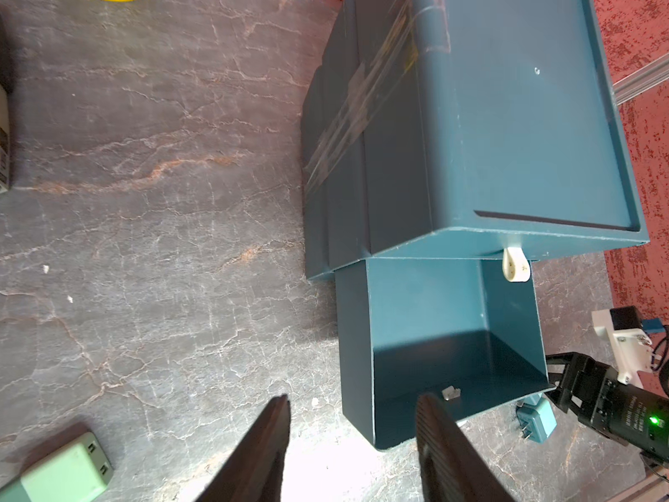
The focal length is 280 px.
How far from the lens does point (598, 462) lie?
0.45 meters

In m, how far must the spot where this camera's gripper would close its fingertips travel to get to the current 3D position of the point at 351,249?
0.12

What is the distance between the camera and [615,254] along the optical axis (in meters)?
0.59

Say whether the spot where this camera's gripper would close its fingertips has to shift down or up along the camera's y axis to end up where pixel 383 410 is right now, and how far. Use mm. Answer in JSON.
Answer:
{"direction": "down", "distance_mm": 73}

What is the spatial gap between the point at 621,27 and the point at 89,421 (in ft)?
2.94

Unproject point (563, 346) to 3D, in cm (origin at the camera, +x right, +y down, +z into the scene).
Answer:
(39.9, 15.5, 46.4)

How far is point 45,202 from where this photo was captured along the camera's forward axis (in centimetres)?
25.3

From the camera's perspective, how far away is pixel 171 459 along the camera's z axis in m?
0.25

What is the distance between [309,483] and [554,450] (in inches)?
15.56

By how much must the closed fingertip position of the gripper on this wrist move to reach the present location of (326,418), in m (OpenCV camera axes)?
(-0.014, 0.118, 0.208)

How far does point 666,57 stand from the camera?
511 millimetres

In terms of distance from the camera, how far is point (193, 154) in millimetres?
302

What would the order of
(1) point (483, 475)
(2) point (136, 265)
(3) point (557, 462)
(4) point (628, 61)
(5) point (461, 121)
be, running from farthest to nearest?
(4) point (628, 61), (3) point (557, 462), (2) point (136, 265), (5) point (461, 121), (1) point (483, 475)

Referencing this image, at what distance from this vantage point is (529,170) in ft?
0.49

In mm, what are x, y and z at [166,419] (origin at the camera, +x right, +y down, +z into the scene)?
(-145, 137, 256)

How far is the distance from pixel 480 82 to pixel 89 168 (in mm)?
324

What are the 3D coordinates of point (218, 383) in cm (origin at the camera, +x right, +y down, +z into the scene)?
(-10.8, 11.7, 27.5)

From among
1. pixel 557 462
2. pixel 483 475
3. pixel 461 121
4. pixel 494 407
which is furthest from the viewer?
pixel 557 462

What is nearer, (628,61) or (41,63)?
(41,63)

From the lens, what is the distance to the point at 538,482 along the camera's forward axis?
1.292 ft

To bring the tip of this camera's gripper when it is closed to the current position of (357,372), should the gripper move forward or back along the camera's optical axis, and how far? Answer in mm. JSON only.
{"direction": "forward", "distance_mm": 110}

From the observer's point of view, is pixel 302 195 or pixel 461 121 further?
pixel 302 195

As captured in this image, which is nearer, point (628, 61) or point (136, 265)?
point (136, 265)

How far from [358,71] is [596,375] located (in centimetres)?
39.2

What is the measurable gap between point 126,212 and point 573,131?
365 millimetres

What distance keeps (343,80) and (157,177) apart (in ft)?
0.66

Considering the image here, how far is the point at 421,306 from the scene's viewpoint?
27.9 cm
